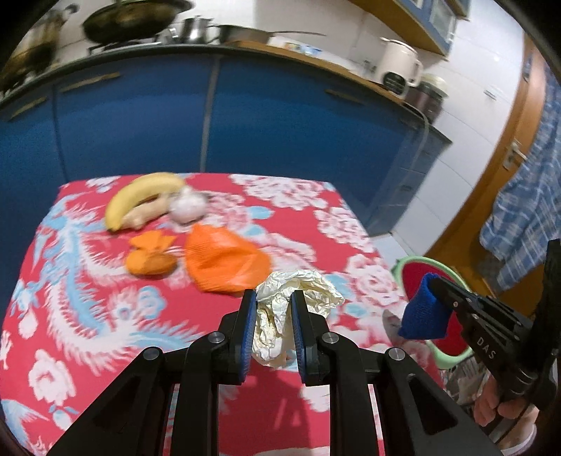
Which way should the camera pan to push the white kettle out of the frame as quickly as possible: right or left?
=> left
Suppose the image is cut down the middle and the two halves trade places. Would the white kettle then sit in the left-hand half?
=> yes
